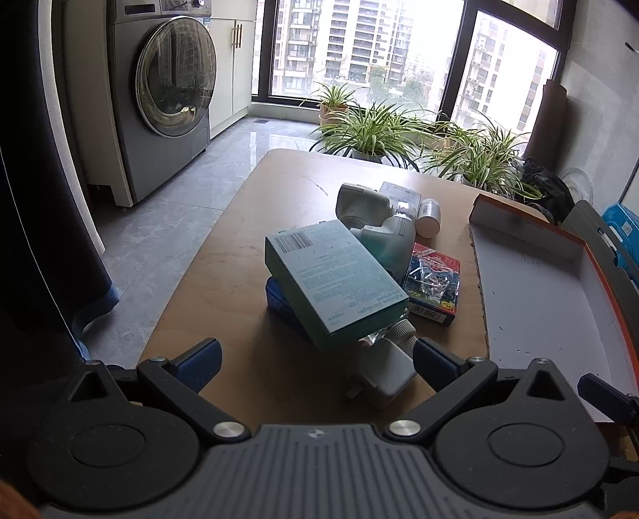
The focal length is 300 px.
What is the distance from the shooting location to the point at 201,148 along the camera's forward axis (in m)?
1.244

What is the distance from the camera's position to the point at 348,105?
1.450 m

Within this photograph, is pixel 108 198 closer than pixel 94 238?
No

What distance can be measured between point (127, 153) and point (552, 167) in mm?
2130

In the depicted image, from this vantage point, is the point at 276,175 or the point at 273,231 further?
the point at 276,175

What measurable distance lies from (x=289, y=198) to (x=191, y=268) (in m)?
0.170

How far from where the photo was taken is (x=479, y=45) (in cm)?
121.1

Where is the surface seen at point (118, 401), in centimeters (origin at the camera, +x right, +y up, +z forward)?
(-5.4, -3.4, 6.1)

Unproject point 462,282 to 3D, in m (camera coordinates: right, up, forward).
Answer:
(0.163, -0.010, 0.312)

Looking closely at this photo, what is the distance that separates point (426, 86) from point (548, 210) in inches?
42.05

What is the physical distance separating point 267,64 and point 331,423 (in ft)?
6.636

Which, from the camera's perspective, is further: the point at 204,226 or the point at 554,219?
the point at 554,219

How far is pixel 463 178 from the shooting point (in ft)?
3.619

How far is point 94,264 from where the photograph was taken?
0.524 meters

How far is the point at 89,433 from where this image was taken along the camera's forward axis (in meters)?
0.046

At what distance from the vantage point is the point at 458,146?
1.180 metres

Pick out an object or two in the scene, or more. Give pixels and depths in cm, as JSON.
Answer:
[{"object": "red card box", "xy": [433, 282], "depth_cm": 28.1}, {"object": "washing machine", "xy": [160, 100], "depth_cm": 79.6}, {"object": "blue case", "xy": [278, 302], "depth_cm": 24.0}, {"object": "white bottle", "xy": [428, 212], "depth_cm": 35.4}, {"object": "white plug adapter", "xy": [383, 371], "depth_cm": 19.9}, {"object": "wooden table", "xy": [248, 256], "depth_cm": 30.6}]

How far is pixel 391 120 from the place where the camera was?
1237 mm
